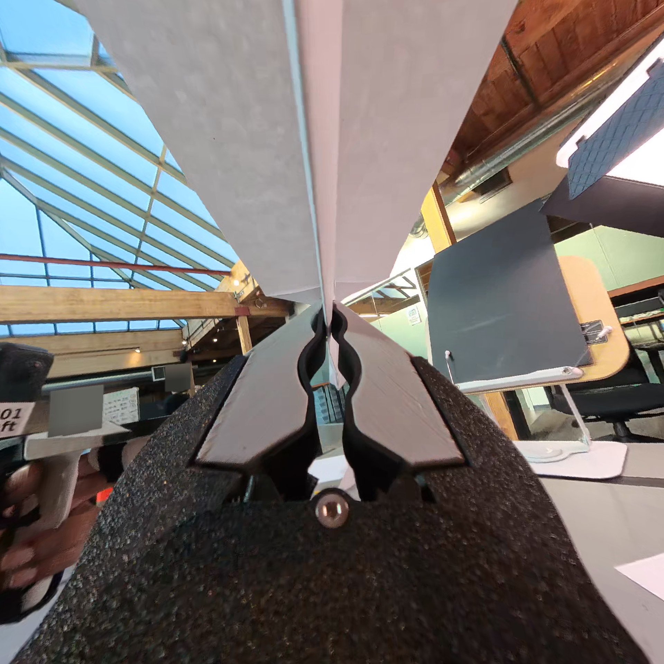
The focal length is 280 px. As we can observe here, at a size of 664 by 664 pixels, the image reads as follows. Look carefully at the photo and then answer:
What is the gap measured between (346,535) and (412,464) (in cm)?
2.2

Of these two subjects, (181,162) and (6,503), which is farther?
(6,503)

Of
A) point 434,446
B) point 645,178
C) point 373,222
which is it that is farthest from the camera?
point 645,178

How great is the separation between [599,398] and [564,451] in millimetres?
1701

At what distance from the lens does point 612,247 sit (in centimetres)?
286.3

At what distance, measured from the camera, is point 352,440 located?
7.1cm

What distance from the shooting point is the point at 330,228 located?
0.316 ft

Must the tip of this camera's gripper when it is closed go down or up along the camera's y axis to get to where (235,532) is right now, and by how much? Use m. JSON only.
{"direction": "down", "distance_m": 0.049}

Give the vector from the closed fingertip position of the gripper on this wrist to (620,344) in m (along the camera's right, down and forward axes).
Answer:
(0.444, 0.034, 0.277)

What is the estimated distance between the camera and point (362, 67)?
62 mm

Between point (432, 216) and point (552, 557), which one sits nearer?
point (552, 557)

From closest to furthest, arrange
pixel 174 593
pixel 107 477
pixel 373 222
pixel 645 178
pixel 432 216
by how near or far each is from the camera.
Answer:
pixel 174 593 < pixel 373 222 < pixel 107 477 < pixel 645 178 < pixel 432 216

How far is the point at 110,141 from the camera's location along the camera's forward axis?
4399mm

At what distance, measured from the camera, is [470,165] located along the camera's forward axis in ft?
9.568

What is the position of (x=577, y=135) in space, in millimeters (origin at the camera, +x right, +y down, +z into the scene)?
(380, -304, 431)

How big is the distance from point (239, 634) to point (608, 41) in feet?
15.586

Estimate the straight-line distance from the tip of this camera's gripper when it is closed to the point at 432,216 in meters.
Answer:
3.098

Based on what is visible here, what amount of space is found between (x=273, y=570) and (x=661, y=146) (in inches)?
26.47

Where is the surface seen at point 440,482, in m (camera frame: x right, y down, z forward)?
(0.024, 0.033, 0.060)

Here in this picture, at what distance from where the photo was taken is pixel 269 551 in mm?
46

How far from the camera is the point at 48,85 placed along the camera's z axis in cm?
370.6

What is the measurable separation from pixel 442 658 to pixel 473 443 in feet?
0.133

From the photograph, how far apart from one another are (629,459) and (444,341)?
35.5 centimetres

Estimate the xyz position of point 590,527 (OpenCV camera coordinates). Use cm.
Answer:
(30.3, 22.9, 32.6)

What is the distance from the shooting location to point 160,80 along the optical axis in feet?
0.211

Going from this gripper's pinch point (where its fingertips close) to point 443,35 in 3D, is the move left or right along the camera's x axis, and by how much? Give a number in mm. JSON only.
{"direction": "right", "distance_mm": 24}

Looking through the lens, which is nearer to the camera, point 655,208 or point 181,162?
point 181,162
